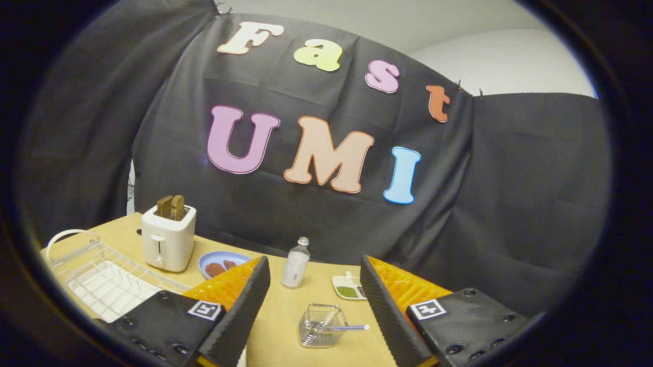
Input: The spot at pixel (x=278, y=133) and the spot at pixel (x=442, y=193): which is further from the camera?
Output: The spot at pixel (x=442, y=193)
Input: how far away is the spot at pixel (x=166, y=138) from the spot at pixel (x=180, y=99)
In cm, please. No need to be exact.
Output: 24 centimetres
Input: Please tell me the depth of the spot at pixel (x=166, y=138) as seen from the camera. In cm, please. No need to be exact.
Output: 72 centimetres
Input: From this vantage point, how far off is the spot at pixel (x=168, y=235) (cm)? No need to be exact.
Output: 39 centimetres
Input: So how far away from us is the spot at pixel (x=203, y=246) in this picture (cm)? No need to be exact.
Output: 63 centimetres
